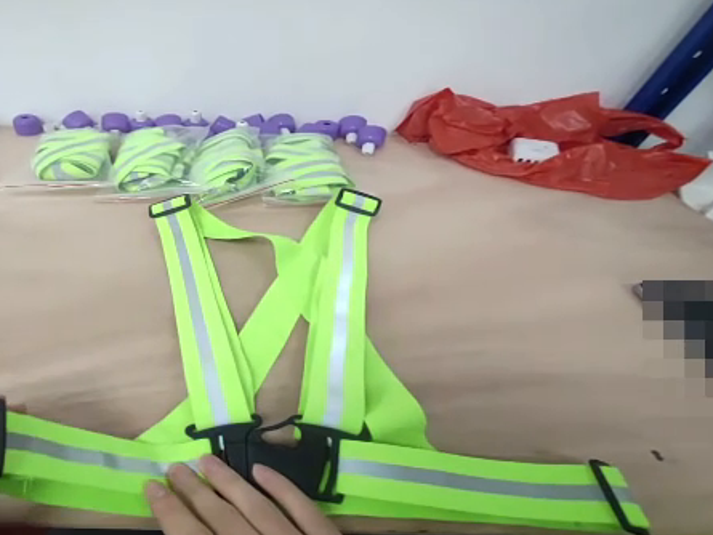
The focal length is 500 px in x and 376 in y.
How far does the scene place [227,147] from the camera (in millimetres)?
550

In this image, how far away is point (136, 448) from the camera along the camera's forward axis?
11.47 inches

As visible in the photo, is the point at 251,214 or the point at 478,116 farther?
the point at 478,116

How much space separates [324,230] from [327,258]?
4.7 centimetres

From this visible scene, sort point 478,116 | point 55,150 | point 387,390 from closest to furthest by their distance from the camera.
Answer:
point 387,390, point 55,150, point 478,116

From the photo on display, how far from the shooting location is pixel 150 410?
325 mm

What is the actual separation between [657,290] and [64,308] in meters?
0.523

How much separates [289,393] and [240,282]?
0.133m

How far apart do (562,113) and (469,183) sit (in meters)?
0.241

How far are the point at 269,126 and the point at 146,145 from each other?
0.176 metres

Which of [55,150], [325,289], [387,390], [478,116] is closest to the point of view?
[387,390]

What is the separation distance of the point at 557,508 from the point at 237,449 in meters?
0.183

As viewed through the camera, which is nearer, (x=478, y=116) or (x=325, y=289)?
(x=325, y=289)

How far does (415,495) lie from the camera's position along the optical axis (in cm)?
32.6

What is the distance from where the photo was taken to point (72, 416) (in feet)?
0.996

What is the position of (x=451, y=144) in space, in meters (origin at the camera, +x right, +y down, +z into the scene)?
(0.115, -0.215, 0.699)

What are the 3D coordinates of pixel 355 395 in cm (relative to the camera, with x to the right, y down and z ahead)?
(-0.5, 11.1, 35.5)

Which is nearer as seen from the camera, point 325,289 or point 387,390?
point 387,390

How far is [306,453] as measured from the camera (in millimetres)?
322

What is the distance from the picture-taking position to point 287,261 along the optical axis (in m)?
0.448

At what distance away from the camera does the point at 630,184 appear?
2.332 ft

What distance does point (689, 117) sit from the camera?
3.023 ft

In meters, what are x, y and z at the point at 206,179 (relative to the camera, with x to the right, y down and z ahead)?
(-0.159, -0.126, 0.512)
